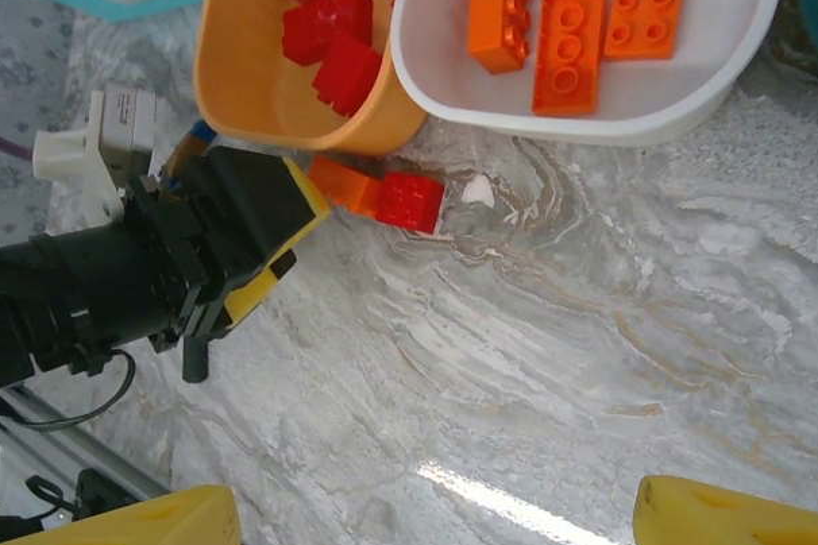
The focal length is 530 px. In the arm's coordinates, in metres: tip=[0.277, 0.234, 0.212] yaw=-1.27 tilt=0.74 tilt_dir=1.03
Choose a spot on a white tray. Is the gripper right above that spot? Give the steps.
White tray: pixel (651, 100)
Where the gripper would land: (640, 400)
Error right in the picture ≈ 0.014 m
Error up in the picture ≈ 0.147 m
Picture right, in the arm's axes = (cos(yaw), sin(yaw)) = (cos(-1.27), sin(-1.27)) = (0.296, -0.955)
Picture up, in the arm's axes = (-sin(yaw), cos(yaw)) = (0.955, 0.296)
Move = error right × picture right + error up × picture up = 0.014 × (0.296, -0.955) + 0.147 × (0.955, 0.296) = (0.145, 0.030) m
Target = tip + move = (0.277, 0.234) + (0.145, 0.030) = (0.422, 0.264) m
Length of the move = √(0.145² + 0.030²) = 0.148 m
Lined up (within 0.02 m)? 0.148 ≥ 0.02, so no
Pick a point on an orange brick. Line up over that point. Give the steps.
Orange brick: pixel (645, 8)
Where the gripper would land: (640, 400)
Error right in the picture ≈ 0.016 m
Error up in the picture ≈ 0.188 m
Picture right, in the arm's axes = (cos(yaw), sin(yaw)) = (cos(-1.27), sin(-1.27)) = (0.296, -0.955)
Picture up, in the arm's axes = (-sin(yaw), cos(yaw)) = (0.955, 0.296)
Move = error right × picture right + error up × picture up = 0.016 × (0.296, -0.955) + 0.188 × (0.955, 0.296) = (0.184, 0.040) m
Target = tip + move = (0.277, 0.234) + (0.184, 0.040) = (0.461, 0.274) m
Length of the move = √(0.184² + 0.040²) = 0.188 m
Already lined up (within 0.02 m)? 0.188 ≥ 0.02, so no
